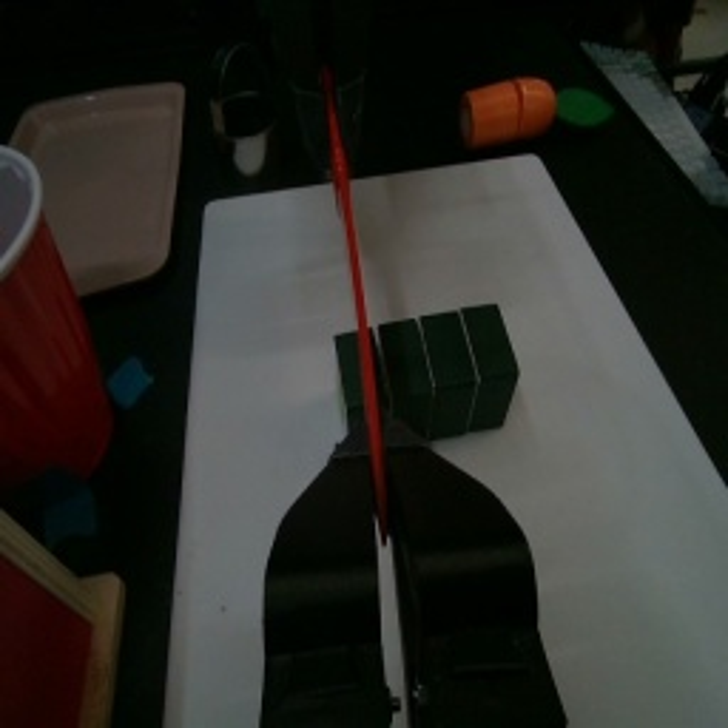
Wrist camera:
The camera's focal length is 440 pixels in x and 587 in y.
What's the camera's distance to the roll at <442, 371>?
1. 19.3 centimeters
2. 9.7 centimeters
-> 1. 19.3 centimeters
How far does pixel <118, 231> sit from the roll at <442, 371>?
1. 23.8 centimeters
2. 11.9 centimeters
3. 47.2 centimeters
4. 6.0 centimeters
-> 1. 23.8 centimeters
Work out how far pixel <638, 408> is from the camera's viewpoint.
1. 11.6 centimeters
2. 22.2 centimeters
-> 2. 22.2 centimeters
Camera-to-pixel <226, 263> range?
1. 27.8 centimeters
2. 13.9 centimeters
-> 1. 27.8 centimeters
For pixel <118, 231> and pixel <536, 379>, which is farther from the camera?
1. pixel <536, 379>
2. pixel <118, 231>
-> 2. pixel <118, 231>
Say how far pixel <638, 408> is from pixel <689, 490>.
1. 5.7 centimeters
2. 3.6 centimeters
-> 2. 3.6 centimeters
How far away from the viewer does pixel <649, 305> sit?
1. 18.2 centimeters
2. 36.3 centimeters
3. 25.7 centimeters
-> 3. 25.7 centimeters
